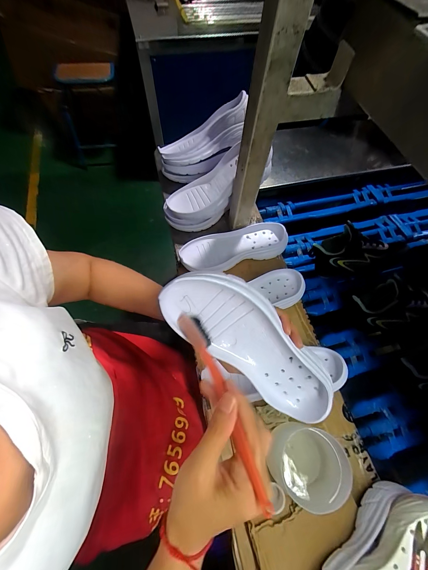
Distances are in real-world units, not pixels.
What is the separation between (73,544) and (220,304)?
249mm

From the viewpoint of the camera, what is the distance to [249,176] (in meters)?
0.42

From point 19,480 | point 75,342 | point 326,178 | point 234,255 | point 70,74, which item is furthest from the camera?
point 70,74

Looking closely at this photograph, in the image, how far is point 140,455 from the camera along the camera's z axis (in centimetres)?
39.2

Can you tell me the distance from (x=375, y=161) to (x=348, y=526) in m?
0.89

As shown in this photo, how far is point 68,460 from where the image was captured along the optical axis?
214 millimetres

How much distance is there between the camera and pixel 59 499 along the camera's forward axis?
0.656ft

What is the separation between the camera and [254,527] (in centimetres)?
33.7

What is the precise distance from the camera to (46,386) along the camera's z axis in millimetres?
209

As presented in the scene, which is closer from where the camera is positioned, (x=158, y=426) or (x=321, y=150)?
(x=158, y=426)

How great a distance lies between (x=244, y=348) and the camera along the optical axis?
283mm

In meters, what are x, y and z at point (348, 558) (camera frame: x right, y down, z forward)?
(0.180, 0.364, 0.310)

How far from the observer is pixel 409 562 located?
29.0 centimetres

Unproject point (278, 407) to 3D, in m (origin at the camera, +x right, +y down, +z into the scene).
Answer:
(0.080, 0.151, 0.287)

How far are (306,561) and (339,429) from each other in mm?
180

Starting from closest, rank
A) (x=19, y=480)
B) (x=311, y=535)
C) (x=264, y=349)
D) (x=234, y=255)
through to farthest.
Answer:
(x=19, y=480) < (x=264, y=349) < (x=311, y=535) < (x=234, y=255)

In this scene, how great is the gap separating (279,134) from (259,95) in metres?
0.49

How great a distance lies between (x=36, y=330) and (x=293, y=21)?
1.296 ft

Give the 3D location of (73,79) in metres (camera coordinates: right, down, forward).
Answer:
(-0.824, -1.206, 1.364)

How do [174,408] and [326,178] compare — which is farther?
[326,178]

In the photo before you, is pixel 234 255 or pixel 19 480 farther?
pixel 234 255

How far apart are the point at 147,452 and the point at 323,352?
35.8 cm

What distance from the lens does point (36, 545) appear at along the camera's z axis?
17.9cm
